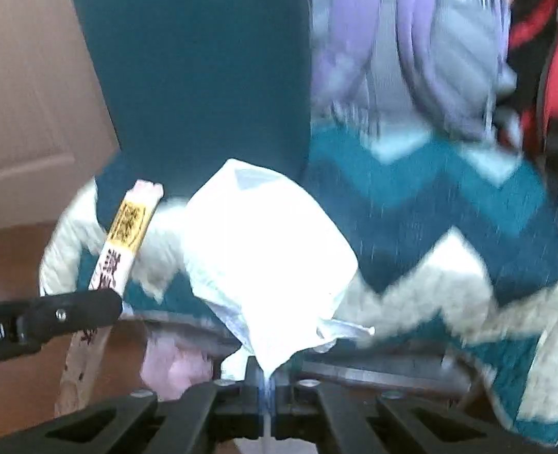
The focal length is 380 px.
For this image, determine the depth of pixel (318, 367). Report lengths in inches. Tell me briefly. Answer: The z-distance from the camera to pixel (318, 367) is 21.7 inches.
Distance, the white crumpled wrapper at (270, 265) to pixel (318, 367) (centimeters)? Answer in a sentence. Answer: The distance of the white crumpled wrapper at (270, 265) from pixel (318, 367) is about 47.0 centimeters.
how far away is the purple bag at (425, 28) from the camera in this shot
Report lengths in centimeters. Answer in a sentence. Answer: The z-distance from the camera to the purple bag at (425, 28) is 42.7 centimeters.
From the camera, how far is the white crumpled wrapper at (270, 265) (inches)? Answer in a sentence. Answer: From the viewpoint of this photo, the white crumpled wrapper at (270, 265) is 5.2 inches away.
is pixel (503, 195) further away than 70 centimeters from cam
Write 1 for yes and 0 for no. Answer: 0
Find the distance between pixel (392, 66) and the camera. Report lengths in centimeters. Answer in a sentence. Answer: From the viewpoint of this photo, pixel (392, 66) is 49.1 centimeters away.
